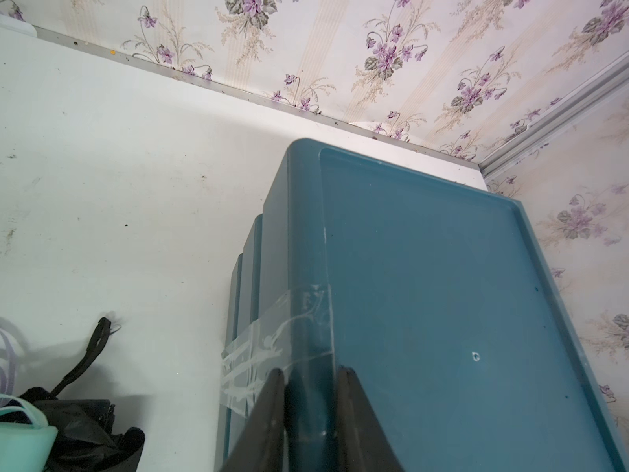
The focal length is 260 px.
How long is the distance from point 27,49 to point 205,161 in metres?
0.24

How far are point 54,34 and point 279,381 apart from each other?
53.7 cm

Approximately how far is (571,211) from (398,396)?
2.342 ft

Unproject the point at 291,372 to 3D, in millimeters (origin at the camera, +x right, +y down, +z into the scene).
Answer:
(-8, 43, 89)

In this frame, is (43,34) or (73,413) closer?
(73,413)

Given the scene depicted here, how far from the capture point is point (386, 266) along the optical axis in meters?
0.15

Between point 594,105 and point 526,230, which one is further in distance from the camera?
point 594,105

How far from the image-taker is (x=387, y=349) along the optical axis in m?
0.13

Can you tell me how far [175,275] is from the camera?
297 mm

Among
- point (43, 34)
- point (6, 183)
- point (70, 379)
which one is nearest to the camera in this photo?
point (70, 379)

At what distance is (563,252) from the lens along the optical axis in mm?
590

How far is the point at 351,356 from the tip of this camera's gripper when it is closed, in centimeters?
3.1

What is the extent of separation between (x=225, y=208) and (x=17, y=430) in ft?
0.81

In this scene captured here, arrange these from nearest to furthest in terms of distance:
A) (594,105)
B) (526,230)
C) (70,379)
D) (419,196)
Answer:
1. (419,196)
2. (526,230)
3. (70,379)
4. (594,105)

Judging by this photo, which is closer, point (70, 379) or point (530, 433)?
point (530, 433)

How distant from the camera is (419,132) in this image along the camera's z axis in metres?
0.62

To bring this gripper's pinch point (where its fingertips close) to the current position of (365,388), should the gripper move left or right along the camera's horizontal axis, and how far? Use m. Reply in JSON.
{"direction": "right", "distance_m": 0.022}

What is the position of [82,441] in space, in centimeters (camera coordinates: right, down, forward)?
(-16.3, 13.5, 18.7)

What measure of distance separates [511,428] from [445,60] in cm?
53.7

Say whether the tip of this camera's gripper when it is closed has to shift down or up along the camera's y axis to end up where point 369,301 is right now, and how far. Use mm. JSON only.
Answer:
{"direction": "up", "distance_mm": 18}

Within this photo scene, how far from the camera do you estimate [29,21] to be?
0.36 meters

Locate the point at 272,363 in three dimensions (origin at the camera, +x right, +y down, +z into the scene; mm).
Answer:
(-16, 46, 103)

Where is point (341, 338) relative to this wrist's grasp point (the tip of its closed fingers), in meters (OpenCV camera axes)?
(0.011, -0.006, 0.026)

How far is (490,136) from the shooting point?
2.154 feet

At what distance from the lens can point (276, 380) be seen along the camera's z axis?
0.09 m

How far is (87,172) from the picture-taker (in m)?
0.30

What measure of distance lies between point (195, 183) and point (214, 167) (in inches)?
1.42
